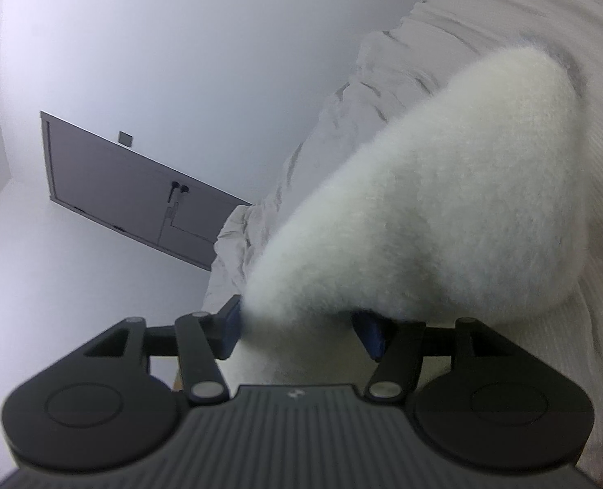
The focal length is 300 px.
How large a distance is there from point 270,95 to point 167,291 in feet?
5.723

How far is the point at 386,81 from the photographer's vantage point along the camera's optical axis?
496 mm

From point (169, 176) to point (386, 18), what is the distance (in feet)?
4.668

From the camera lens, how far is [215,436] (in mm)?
45

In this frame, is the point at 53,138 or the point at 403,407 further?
the point at 53,138

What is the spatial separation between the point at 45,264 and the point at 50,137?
0.967 m

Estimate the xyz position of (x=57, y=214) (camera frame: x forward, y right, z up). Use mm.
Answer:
(1932, -2004, 239)

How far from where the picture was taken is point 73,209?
2.002 meters

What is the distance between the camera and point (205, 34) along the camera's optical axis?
3.230 feet

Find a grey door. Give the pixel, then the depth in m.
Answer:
(129, 190), 1.793 m

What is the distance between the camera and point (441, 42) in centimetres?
37.2

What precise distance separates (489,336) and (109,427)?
3.91 inches

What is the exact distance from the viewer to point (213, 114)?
51.83 inches

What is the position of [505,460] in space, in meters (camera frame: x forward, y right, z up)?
(0.034, 0.035, -0.037)

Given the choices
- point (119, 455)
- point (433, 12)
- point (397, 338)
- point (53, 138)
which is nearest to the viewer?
point (119, 455)

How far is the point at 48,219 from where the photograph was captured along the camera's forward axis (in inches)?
73.23

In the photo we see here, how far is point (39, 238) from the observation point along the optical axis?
1765mm
